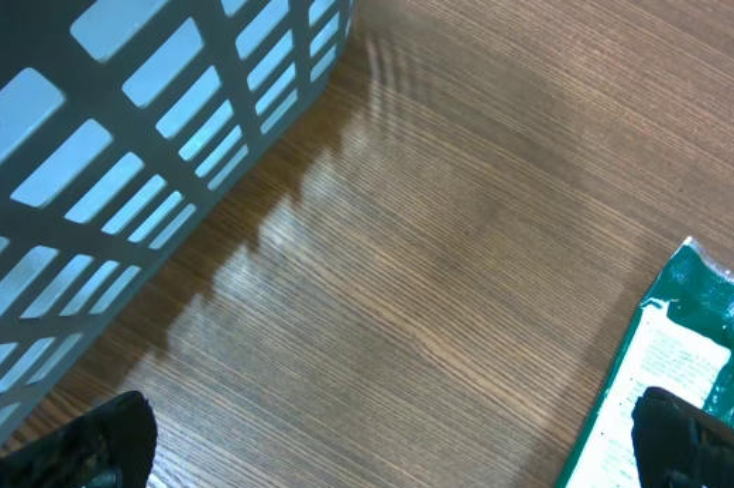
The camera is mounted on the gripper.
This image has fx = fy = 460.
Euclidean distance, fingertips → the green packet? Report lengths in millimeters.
Distance is 247 mm.
